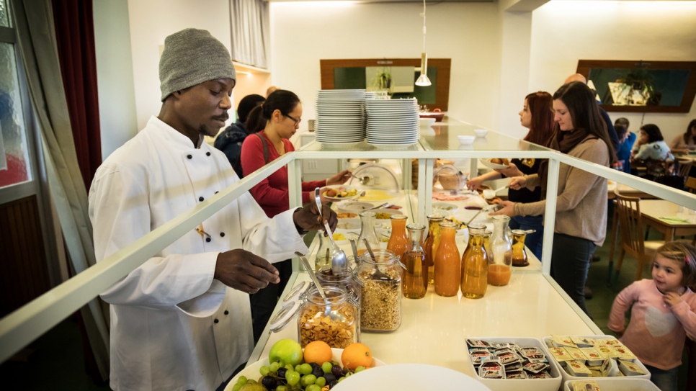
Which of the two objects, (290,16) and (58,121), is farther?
(290,16)

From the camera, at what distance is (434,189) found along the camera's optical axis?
3.39m

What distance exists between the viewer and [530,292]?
1.51 metres

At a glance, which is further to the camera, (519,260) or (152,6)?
(152,6)

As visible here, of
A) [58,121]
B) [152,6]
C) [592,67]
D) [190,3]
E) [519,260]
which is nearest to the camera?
[519,260]

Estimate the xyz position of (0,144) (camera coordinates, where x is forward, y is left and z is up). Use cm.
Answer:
(252, 193, 28)

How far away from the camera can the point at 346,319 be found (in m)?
1.07

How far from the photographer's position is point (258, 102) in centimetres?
334

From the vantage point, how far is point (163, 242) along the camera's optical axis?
0.61m

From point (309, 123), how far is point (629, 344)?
527 centimetres

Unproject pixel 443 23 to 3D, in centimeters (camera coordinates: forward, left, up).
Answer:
(681, -143, 259)

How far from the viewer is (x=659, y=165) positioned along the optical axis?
17.7ft

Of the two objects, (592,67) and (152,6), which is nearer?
(152,6)

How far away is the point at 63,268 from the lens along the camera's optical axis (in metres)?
2.95

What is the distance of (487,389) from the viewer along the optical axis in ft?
2.51

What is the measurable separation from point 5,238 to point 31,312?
2757 mm

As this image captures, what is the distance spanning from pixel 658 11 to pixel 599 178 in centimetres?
632

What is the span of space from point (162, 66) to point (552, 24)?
6.93 meters

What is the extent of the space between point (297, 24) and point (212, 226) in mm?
6197

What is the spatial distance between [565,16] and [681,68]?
1.91 meters

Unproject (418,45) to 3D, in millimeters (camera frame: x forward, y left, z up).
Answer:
(6828, -1058, 2268)

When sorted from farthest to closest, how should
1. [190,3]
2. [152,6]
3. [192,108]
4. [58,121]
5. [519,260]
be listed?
[190,3] → [152,6] → [58,121] → [519,260] → [192,108]

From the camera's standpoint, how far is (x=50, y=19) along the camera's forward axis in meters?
2.30
